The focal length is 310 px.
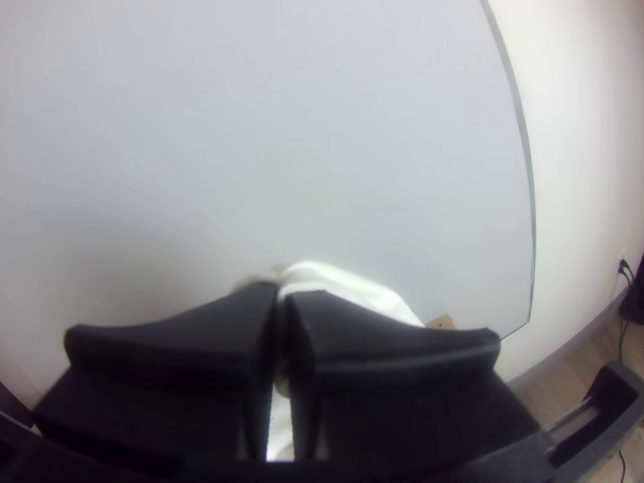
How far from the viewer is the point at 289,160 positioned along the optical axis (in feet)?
1.575

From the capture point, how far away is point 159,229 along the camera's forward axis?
50.6cm

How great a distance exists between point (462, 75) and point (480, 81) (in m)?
0.042

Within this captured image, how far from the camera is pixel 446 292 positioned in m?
0.650

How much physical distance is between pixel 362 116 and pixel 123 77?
41.0 cm

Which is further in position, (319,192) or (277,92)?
(319,192)

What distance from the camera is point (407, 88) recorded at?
446mm

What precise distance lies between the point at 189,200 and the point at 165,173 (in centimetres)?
6.5

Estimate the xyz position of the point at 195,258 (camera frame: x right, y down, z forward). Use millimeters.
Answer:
(-234, 37, 541)

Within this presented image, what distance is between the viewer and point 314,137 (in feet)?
1.535

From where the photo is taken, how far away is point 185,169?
1.525 feet

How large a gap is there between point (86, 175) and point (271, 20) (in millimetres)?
437

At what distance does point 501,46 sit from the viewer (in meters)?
0.419

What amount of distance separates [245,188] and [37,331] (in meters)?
0.840

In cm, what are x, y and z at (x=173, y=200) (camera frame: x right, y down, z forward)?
(-25.6, -6.7, 48.6)

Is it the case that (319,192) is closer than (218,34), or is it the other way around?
(218,34)

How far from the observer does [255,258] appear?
55.4 centimetres

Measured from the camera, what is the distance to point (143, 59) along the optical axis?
0.372 m

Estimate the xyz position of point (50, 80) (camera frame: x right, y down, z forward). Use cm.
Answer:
(-51.0, -29.4, 34.7)

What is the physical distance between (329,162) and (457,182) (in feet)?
0.818
